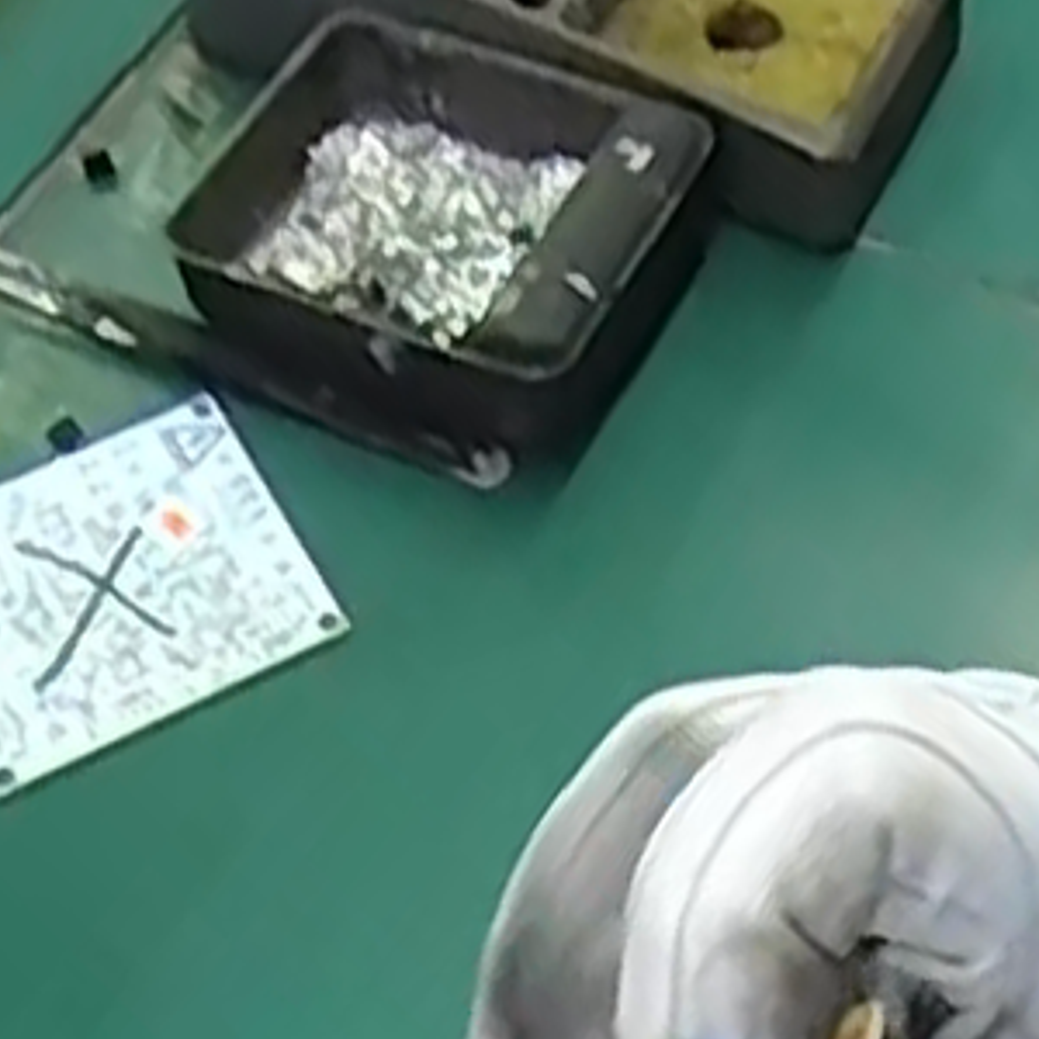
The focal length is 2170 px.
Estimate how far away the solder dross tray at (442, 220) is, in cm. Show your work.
Edges: (249, 115), (656, 339)
True size ≈ 9.6 cm
Size in the image = √((656 - 249)² + (339 - 115)²) = 465 px
Depth = focal length × true size / size in the image = 2170 × 9.6 / 465 = 44.8 cm
